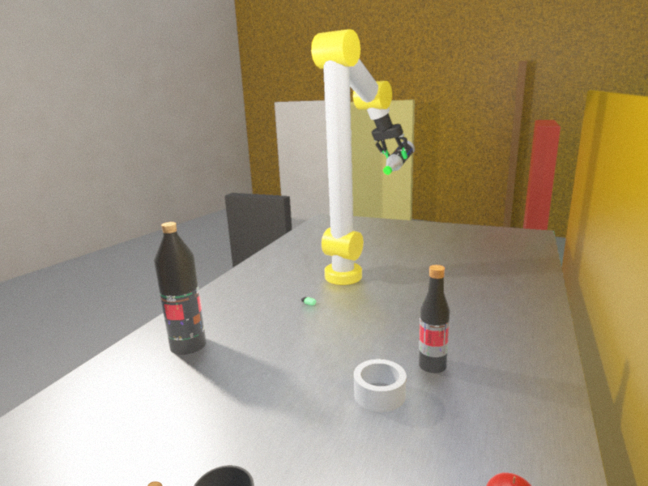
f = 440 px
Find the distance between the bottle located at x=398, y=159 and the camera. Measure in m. 1.59m.
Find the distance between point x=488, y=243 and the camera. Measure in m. 1.70m.
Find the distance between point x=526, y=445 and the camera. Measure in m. 0.75m.
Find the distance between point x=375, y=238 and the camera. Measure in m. 1.81m.
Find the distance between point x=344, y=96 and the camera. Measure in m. 1.23m.
